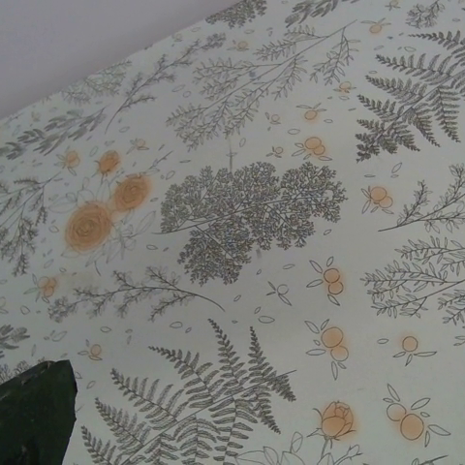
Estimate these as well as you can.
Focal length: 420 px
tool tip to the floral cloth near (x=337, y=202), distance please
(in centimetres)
19.2
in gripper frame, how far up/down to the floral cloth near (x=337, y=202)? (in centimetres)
down: 2.7
